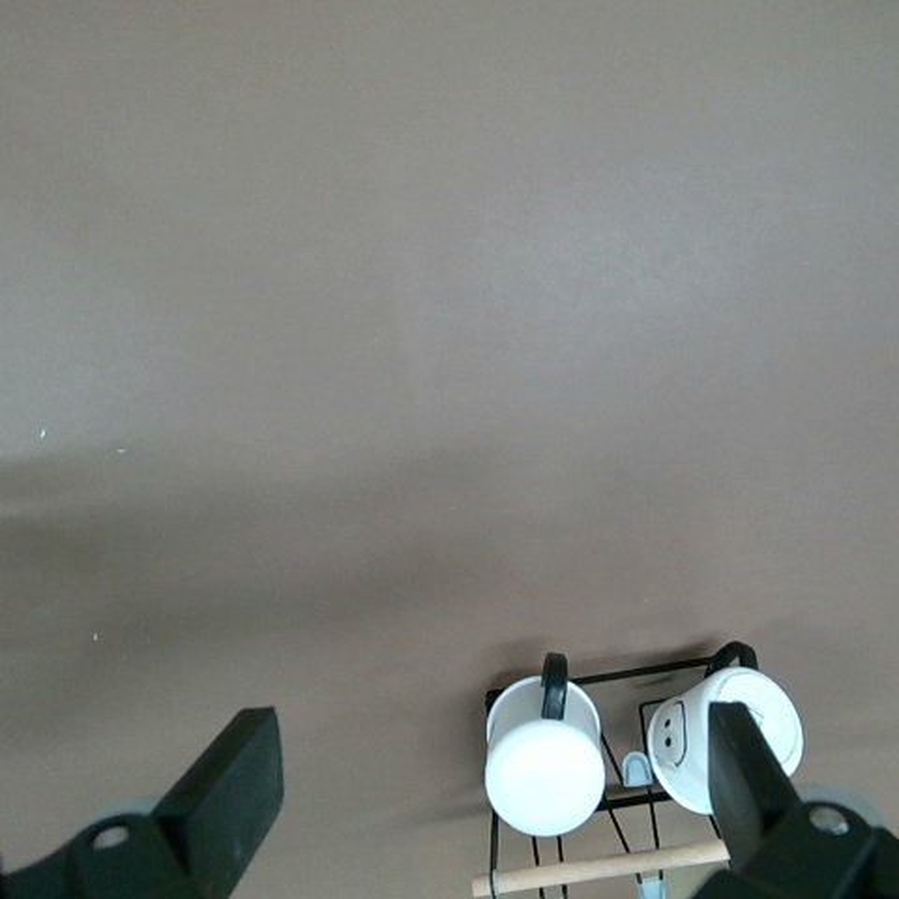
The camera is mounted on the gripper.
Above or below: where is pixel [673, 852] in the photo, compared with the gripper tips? Below.
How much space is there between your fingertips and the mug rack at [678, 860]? 43.7 cm.
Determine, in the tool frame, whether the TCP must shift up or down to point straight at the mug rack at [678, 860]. Down.
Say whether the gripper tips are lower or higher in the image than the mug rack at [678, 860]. Higher.
